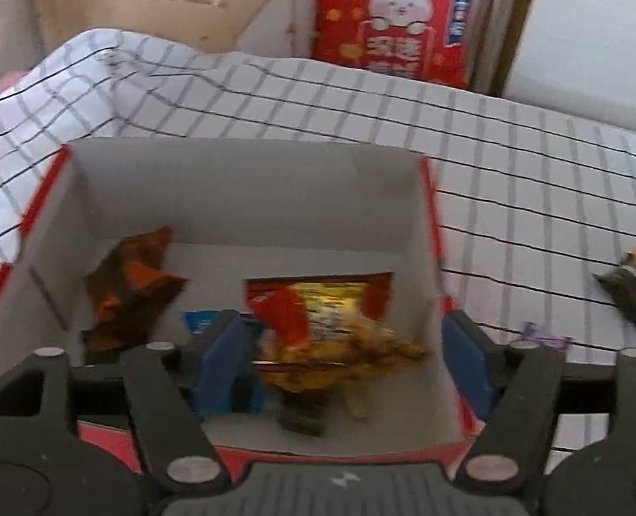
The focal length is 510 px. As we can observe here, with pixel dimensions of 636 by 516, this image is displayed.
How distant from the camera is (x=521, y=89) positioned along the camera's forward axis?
1.169 meters

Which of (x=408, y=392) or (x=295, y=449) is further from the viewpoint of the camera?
(x=408, y=392)

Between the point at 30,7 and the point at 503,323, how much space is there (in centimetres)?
76.8

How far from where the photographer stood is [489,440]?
0.219 feet

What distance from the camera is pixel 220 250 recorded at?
421 millimetres

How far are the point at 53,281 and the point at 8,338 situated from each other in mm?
71

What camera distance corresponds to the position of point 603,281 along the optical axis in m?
0.396

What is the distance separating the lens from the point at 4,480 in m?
0.056

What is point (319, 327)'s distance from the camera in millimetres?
294

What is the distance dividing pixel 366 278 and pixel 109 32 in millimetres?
460

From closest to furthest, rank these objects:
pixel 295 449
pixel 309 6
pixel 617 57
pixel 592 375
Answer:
pixel 592 375 → pixel 295 449 → pixel 309 6 → pixel 617 57

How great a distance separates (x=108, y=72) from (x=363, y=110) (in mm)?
301

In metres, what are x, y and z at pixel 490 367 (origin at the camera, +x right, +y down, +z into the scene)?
(0.036, 0.024, 0.102)

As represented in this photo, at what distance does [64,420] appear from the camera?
0.236ft

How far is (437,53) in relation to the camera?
100.0 centimetres

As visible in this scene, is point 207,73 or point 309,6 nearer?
point 207,73

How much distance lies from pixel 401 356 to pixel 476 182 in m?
0.251

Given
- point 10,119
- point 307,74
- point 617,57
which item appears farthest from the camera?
point 617,57

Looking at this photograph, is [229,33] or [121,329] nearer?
[121,329]

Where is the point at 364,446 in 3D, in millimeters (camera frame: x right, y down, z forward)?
(30, 126, 323)

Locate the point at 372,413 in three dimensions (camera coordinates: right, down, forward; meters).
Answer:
(0.036, 0.107, 0.336)

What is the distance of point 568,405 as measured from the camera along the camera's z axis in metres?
0.088

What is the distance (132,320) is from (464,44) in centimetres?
96.2
